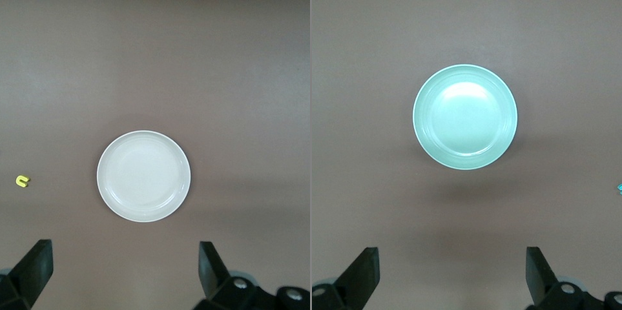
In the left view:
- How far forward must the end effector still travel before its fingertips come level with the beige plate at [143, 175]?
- 38.2 cm.
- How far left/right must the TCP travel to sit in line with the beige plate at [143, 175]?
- Right: 1.3 cm.
